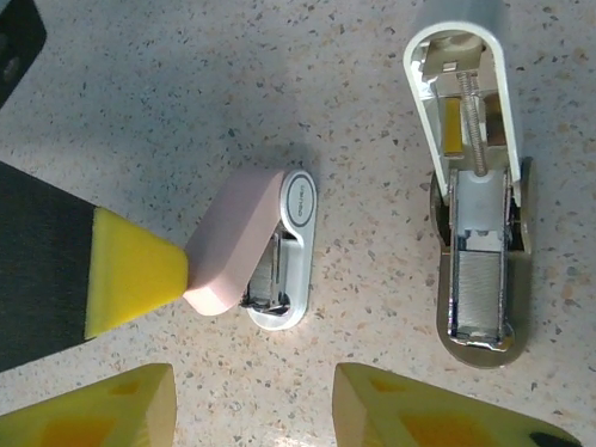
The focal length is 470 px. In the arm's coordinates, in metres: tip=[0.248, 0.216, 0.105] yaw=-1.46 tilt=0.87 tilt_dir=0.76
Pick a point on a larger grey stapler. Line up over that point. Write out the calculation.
Larger grey stapler: at (478, 232)
Going straight down, the gripper lands at: (407, 347)
Gap right in the picture ≈ 0.030 m
Gap up in the picture ≈ 0.037 m
Picture right, in the arm's axes = (cos(yaw), sin(yaw)) = (cos(-1.46), sin(-1.46)) = (0.111, -0.994)
Picture up, in the arm's axes = (-sin(yaw), cos(yaw)) = (0.994, 0.111)
Move = gap right × picture right + gap up × picture up = 0.030 × (0.111, -0.994) + 0.037 × (0.994, 0.111) = (0.040, -0.026) m
Goal = tip + move = (0.248, 0.216) + (0.040, -0.026) = (0.288, 0.190) m
Distance to move = √(0.040² + (-0.026)²) = 0.048 m
Lined up already (within 0.02 m)? 0.048 ≥ 0.02, so no
